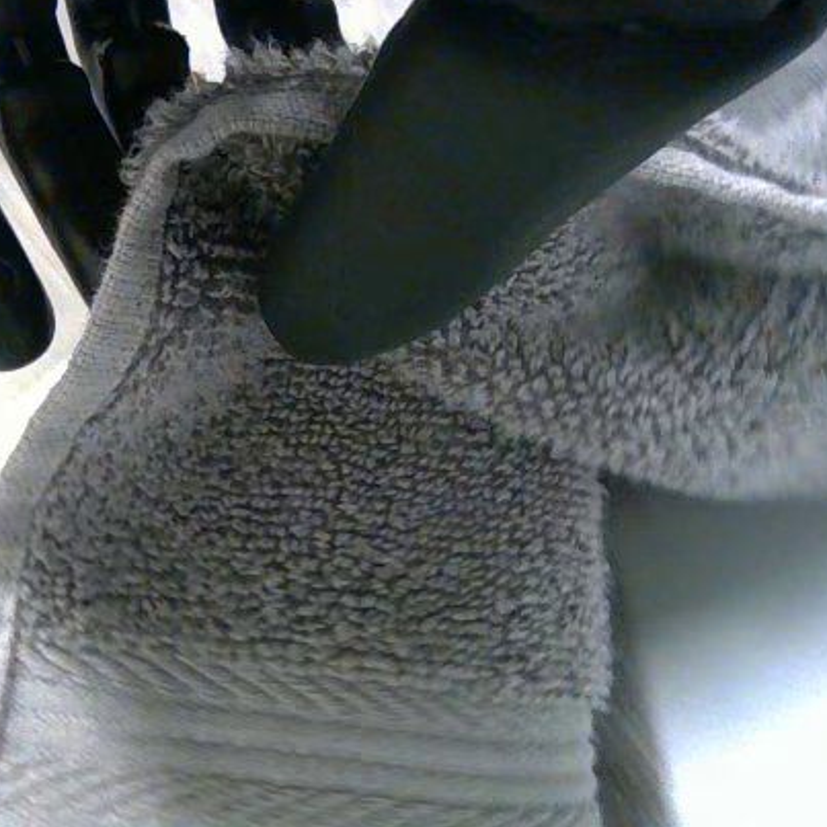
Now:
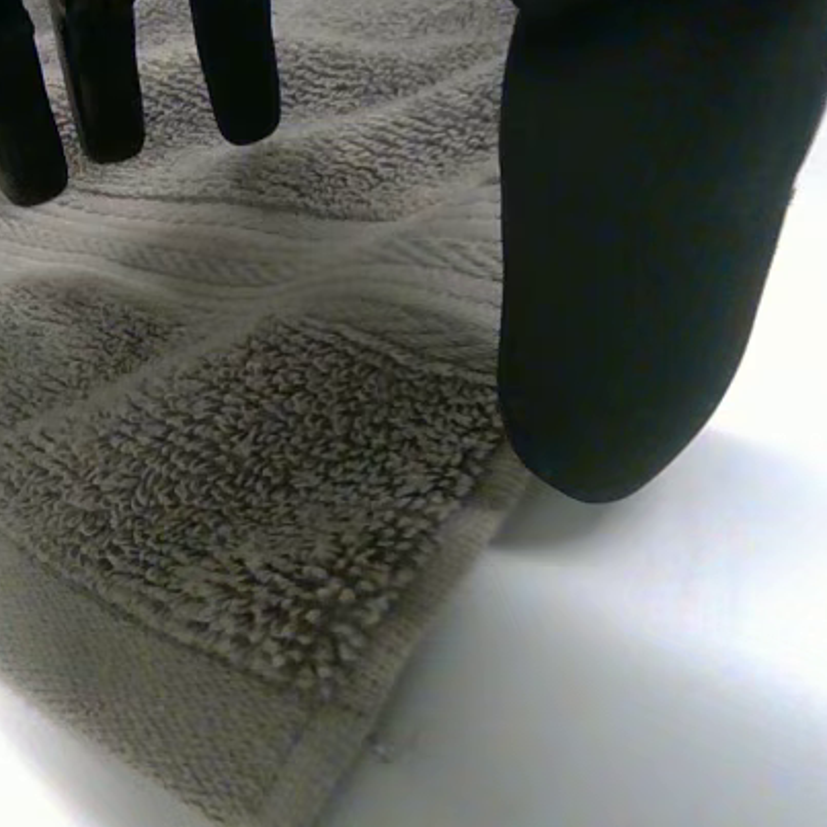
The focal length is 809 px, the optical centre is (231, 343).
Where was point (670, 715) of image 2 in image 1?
out of view
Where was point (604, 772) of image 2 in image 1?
out of view
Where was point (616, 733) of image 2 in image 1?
out of view
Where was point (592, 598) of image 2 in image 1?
out of view
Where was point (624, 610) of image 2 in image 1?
out of view
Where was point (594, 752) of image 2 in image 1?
out of view
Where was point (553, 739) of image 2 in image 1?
out of view
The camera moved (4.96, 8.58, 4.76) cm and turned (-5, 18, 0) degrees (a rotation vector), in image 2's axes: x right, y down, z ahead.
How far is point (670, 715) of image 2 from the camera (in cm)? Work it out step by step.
Same point in image 1: out of view, so can't triangulate
Depth ~ 11.1 cm
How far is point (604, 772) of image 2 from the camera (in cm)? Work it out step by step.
Same point in image 1: out of view, so can't triangulate
Depth ~ 10.7 cm
